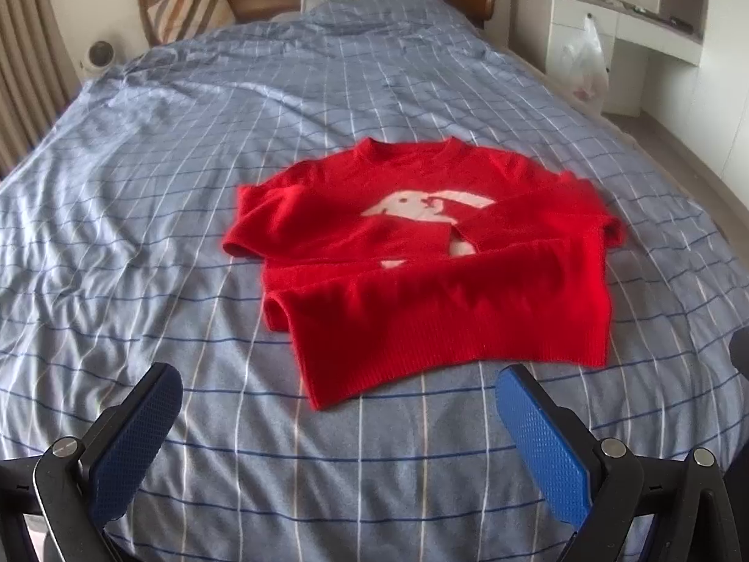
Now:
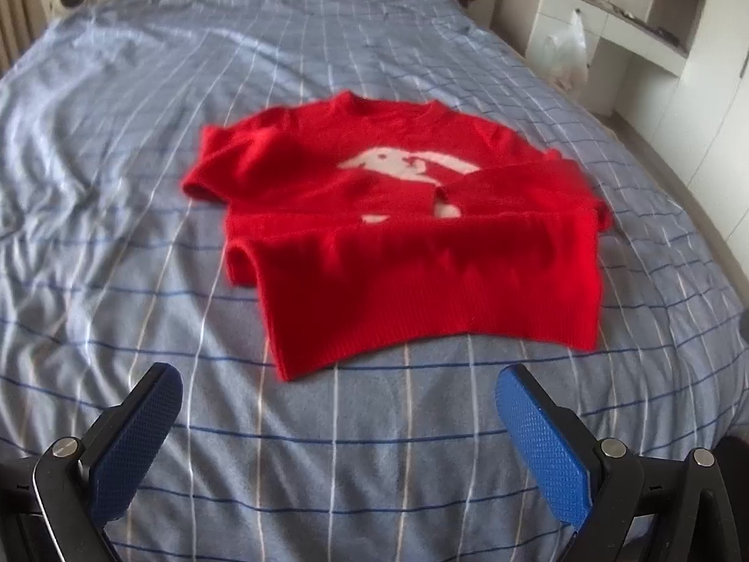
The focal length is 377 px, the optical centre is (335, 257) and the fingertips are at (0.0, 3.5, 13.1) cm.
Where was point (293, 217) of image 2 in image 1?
[321, 267]
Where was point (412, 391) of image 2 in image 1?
[428, 414]
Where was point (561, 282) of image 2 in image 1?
[571, 303]
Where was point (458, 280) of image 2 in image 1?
[470, 312]
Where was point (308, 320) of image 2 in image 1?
[335, 358]
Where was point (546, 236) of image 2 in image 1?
[555, 261]
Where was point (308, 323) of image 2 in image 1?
[336, 360]
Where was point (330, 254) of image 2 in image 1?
[353, 299]
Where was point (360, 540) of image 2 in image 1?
[385, 547]
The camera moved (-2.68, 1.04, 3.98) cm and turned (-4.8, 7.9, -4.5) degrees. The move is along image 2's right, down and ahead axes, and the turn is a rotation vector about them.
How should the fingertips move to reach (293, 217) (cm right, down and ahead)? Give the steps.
Same point in image 1: (321, 267)
Lens distortion: small
Corrected for the turn = (321, 267) rotated by (4.8, -7.9, 4.5) degrees = (269, 232)
Shift in x = 269 - 293 = -24 px
Pixels from centre = 269 - 335 = -66 px
Depth = (focal length × move right - pixels from centre × move ahead) / shift = (377 × (-2.68) - (-66) × 3.98) / (-24) = (-1010.36 - (-262.68)) / (-24) = -747.68 / (-24) = 31.2 cm
Right of the camera = (x - centre x) × depth / focal length = (293 - 335) × 31.2 / 377 = -3.5 cm
Down from the camera = (y - centre y) × depth / focal length = (217 - 257) × 31.2 / 377 = -3.3 cm
From the fingertips = (right, down, depth) - fingertips = (-3.5, -3.3, 31.2) - (0.0, 3.5, 13.1) = (-3.5, -6.8, 18.1) cm
Between the fingers? no
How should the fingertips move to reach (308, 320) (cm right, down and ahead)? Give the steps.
Same point in image 1: (335, 358)
Lens distortion: small
Corrected for the turn = (335, 358) rotated by (4.8, -7.9, 4.5) degrees = (277, 323)
Shift in x = 277 - 308 = -31 px
Pixels from centre = 277 - 335 = -58 px
Depth = (focal length × move right - pixels from centre × move ahead) / shift = (377 × (-2.68) - (-58) × 3.98) / (-31) = (-1010.36 - (-230.84)) / (-31) = -779.52 / (-31) = 25.1 cm
Right of the camera = (x - centre x) × depth / focal length = (308 - 335) × 25.1 / 377 = -1.8 cm
Down from the camera = (y - centre y) × depth / focal length = (320 - 257) × 25.1 / 377 = 4.2 cm
From the fingertips = (right, down, depth) - fingertips = (-1.8, 4.2, 25.1) - (0.0, 3.5, 13.1) = (-1.8, 0.7, 12.0) cm
Between the fingers? no
